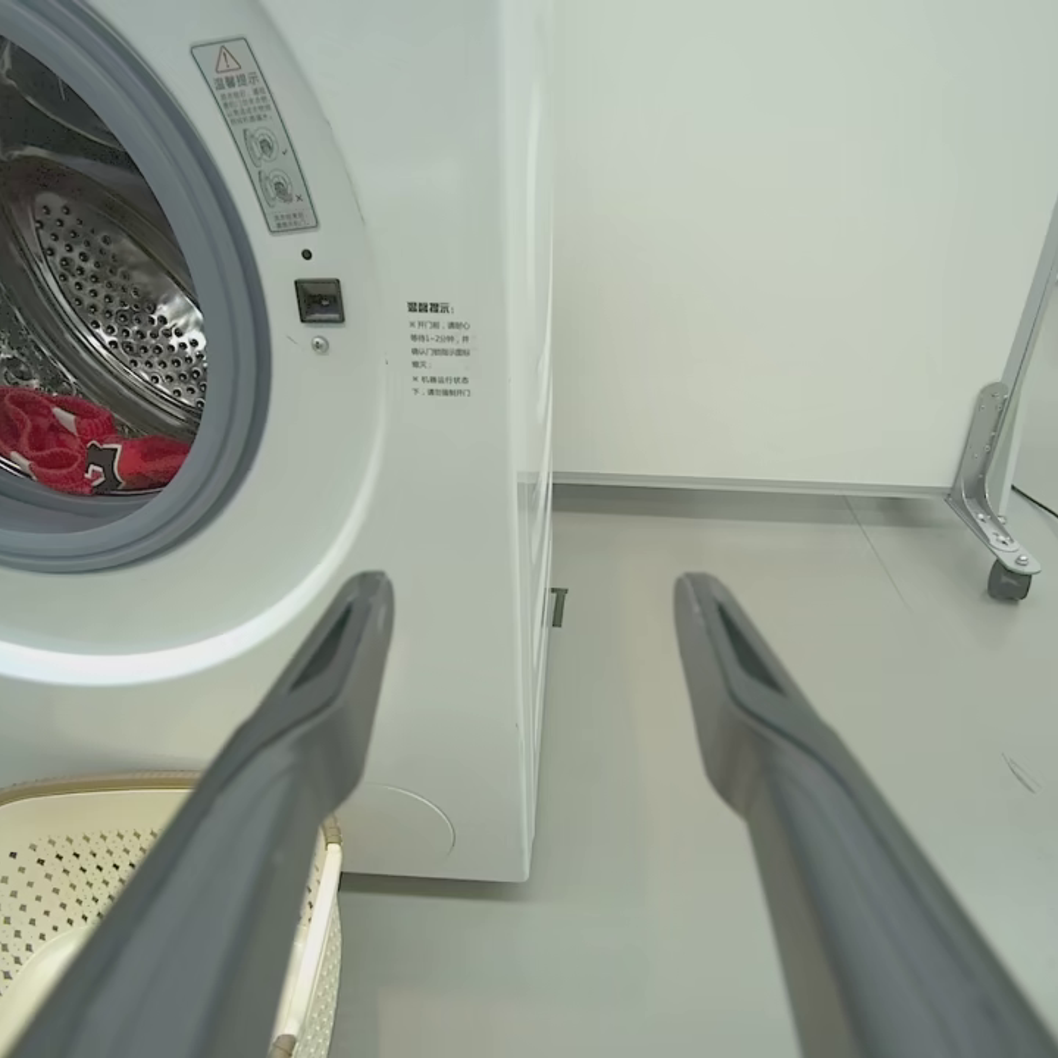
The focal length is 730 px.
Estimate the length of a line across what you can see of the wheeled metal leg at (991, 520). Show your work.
Physical span ≈ 23.3 cm
Opposite edges: (974, 416), (1004, 600)
Apparent span = √((1004 - 974)² + (600 - 416)²) = 186 px
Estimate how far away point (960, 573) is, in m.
0.88
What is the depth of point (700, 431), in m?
0.94
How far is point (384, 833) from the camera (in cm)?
49.1
